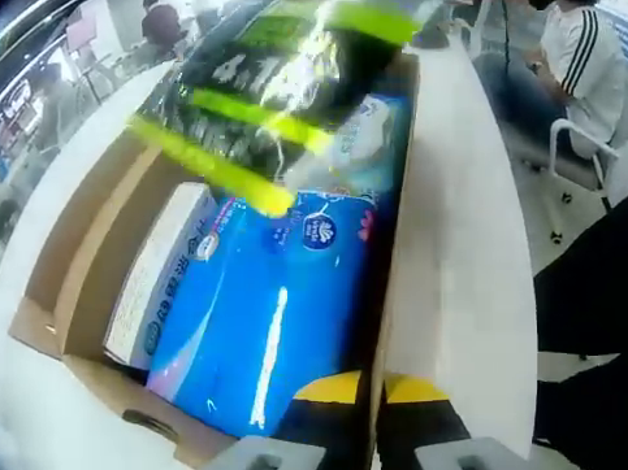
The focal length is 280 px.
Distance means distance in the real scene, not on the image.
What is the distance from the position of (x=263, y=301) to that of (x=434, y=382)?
0.370 feet

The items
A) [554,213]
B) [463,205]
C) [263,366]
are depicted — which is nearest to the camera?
[263,366]

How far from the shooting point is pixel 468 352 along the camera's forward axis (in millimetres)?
142

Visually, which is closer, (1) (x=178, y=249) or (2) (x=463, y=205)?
(1) (x=178, y=249)

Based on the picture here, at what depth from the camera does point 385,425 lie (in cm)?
6.4

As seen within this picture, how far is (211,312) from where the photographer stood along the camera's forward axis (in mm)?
121

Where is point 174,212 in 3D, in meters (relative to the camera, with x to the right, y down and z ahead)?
(-0.087, -0.015, 0.155)

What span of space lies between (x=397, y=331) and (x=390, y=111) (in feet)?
0.526

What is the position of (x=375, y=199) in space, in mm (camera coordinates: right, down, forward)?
(34, -20, 151)

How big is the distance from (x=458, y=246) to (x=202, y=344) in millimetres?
181

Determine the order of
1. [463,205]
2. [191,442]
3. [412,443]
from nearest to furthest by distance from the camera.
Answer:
[412,443], [191,442], [463,205]

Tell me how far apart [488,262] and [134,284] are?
0.235 m

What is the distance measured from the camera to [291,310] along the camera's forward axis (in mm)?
115

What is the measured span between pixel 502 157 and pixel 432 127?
84 mm

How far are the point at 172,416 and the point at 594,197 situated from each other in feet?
6.205

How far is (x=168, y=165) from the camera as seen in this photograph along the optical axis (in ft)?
0.521

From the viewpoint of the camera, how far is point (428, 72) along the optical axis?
35.5 cm

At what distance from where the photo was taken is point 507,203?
19.9 cm

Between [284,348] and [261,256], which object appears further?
[261,256]

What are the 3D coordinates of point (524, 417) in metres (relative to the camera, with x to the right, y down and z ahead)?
(0.129, 0.118, 0.107)

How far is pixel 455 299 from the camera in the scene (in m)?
0.163

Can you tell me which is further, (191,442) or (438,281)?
(438,281)

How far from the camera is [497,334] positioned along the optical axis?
14.3 centimetres
